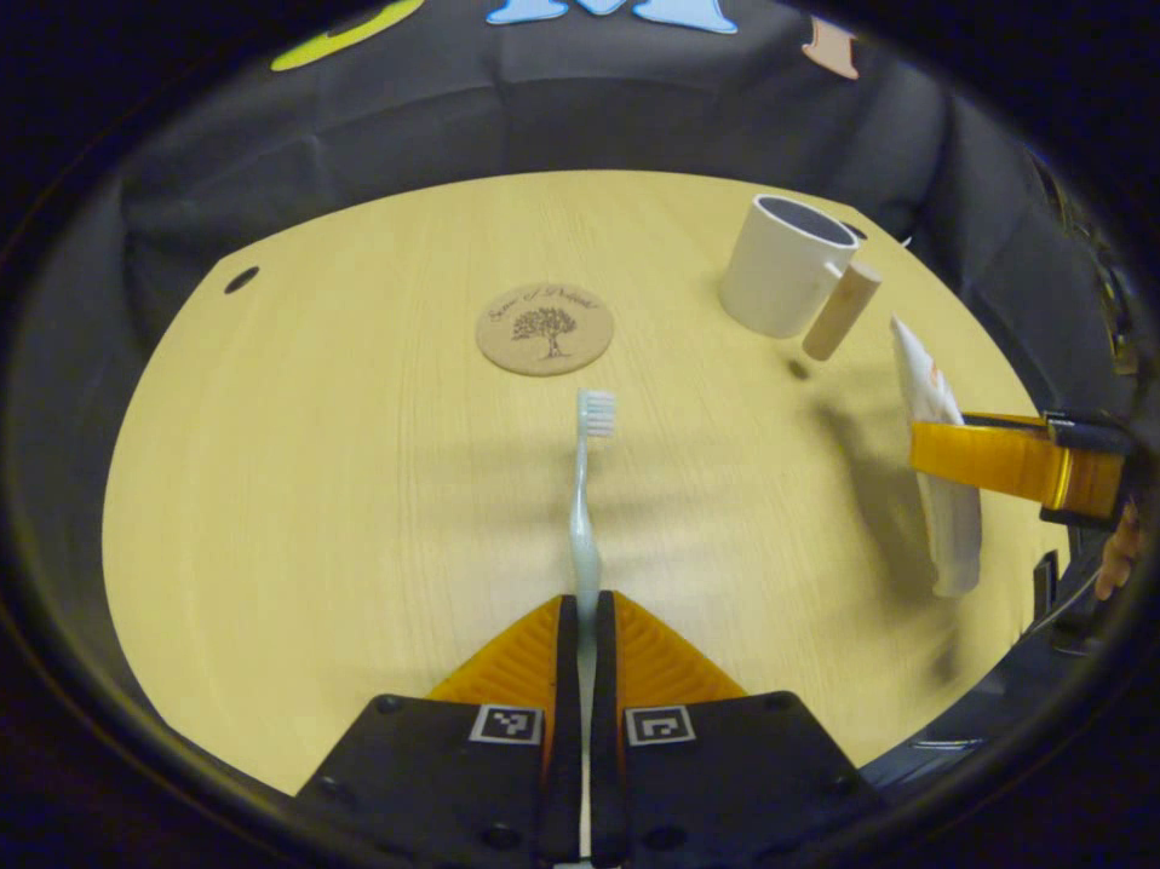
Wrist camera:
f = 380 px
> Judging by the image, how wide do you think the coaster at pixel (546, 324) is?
I'd estimate 0.102 meters.
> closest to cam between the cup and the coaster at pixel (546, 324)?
Closer: the cup
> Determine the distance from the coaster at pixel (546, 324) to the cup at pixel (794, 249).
That's roughly 0.193 meters.
